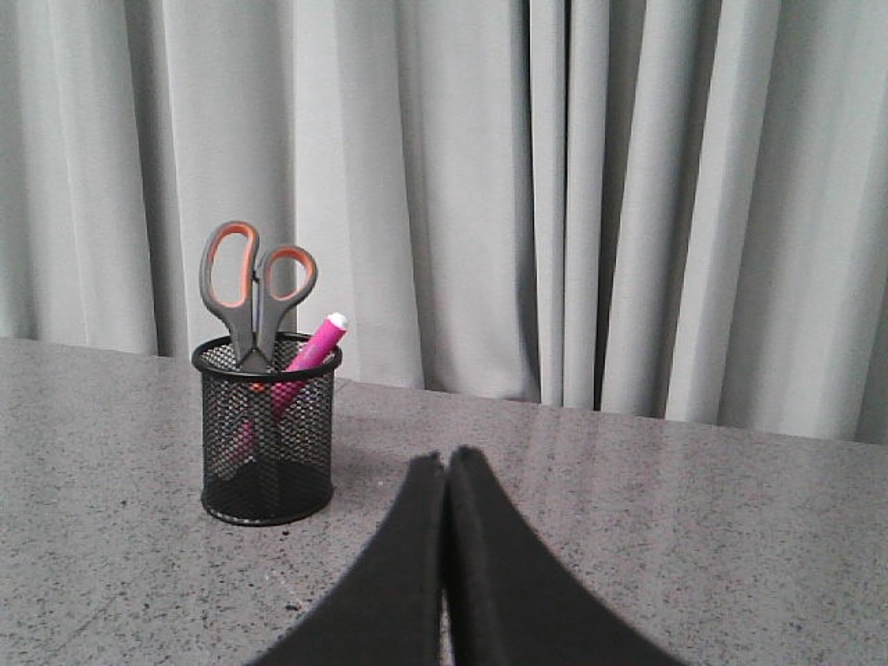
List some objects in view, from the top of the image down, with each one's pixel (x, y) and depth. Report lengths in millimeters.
1. gray curtain: [669, 208]; 614 mm
2. gray scissors: [253, 321]; 455 mm
3. pink marker: [335, 326]; 432 mm
4. black mesh pen holder: [267, 436]; 407 mm

